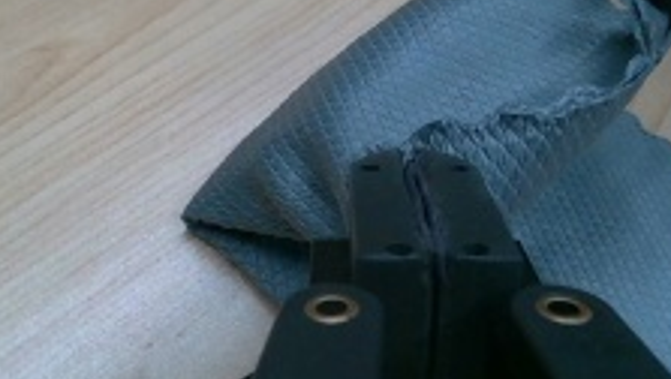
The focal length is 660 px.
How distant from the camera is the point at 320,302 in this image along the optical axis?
0.240ft

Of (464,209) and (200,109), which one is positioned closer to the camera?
(464,209)

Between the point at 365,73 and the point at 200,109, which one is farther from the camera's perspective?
the point at 200,109

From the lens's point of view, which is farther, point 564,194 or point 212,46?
point 212,46

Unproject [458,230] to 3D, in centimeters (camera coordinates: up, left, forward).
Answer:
(-0.5, -1.6, 8.3)

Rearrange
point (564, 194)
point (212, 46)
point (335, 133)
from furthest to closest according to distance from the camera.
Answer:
point (212, 46)
point (564, 194)
point (335, 133)

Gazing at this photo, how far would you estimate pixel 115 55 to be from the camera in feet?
0.629

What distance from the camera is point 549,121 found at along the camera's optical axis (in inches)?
4.27

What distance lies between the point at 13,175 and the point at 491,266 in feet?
0.448

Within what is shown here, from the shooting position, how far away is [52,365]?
145 mm

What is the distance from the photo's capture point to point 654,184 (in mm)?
188

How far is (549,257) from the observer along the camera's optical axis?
0.551 feet

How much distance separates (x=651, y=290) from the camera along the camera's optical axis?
0.171 m

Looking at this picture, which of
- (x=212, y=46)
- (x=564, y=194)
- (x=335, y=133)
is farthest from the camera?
(x=212, y=46)

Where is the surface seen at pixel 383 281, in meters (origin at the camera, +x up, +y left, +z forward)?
(-0.011, -0.006, 0.078)

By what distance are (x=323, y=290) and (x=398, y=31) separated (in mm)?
88

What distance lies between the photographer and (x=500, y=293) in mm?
77

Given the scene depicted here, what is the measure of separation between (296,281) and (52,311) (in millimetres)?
56

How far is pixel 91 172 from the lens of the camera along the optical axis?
171 mm

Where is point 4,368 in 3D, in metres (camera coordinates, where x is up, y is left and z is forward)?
(-0.039, 0.072, 0.143)

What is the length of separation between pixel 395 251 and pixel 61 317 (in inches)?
4.02

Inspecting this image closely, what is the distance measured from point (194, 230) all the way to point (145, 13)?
79 millimetres

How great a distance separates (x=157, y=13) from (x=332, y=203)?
0.114 metres
